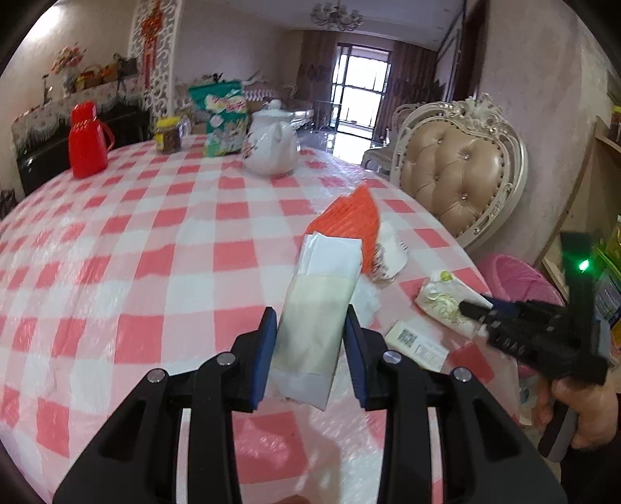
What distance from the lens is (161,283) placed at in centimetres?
24.0

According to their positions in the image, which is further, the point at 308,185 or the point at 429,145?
the point at 429,145

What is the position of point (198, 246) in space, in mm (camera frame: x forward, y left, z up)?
(299, 151, 11)

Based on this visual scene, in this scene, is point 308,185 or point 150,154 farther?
point 150,154

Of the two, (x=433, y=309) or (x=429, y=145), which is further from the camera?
(x=429, y=145)

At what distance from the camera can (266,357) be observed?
88 millimetres

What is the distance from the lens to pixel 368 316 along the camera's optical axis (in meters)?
0.201

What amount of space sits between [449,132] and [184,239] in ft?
2.628

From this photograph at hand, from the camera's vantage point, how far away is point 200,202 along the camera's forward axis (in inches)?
15.20

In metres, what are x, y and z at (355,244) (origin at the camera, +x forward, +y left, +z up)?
(0.133, -0.026, 0.006)

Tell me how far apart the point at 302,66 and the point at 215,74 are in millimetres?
2613

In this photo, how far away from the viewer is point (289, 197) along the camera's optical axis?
43.8cm

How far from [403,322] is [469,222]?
0.537m

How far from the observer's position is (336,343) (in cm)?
11.0

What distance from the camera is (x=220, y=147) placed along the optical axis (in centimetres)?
57.1

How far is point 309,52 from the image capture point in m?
4.088

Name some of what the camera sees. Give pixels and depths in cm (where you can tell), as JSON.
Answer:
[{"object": "tabletop", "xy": [155, 240], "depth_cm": 29.4}, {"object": "white teapot", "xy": [272, 147], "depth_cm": 43.9}, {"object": "red flask", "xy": [87, 142]}, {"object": "lidded jar", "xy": [169, 134], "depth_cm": 55.5}]

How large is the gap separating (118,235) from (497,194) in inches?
33.36
